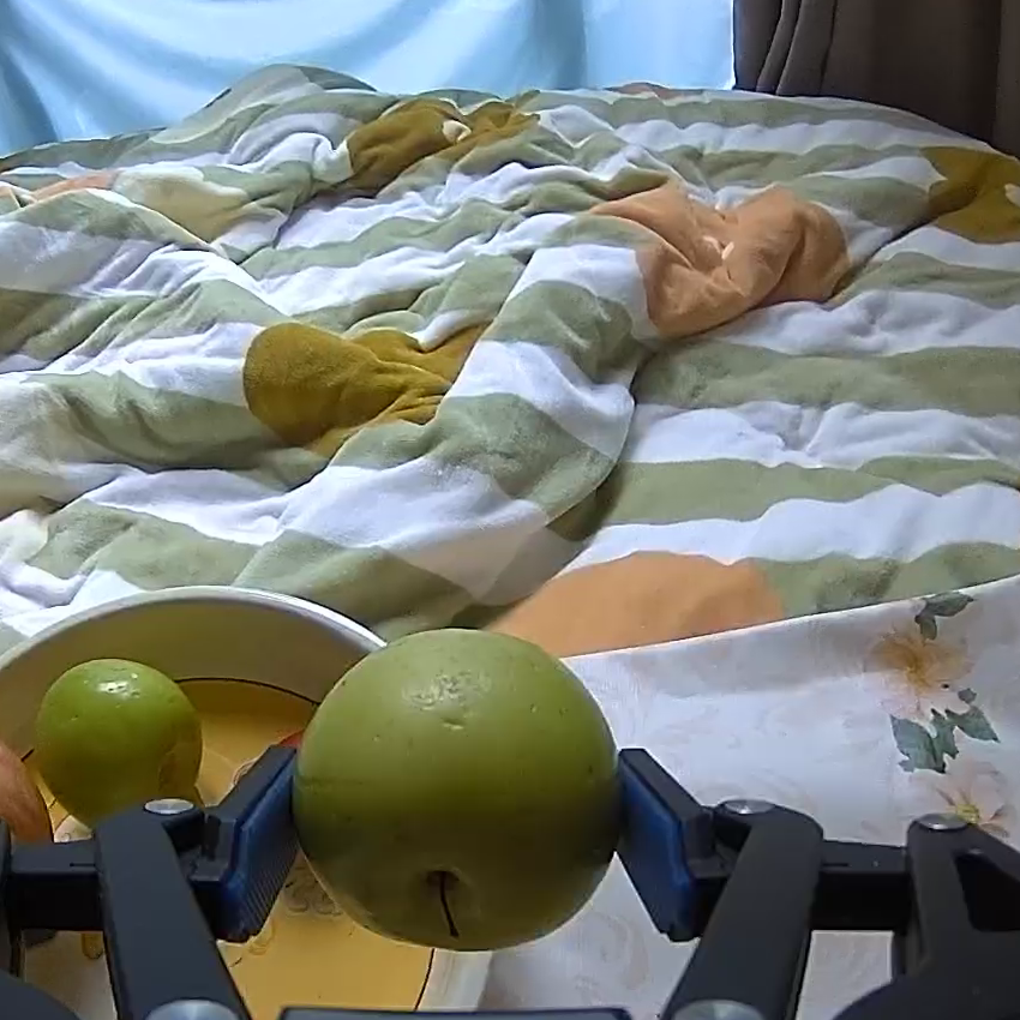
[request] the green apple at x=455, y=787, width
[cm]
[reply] 4.4 centimeters.
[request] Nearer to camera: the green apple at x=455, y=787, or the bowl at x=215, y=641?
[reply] The green apple.
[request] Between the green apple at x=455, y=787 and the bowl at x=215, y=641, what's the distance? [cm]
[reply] 18.6 centimeters.
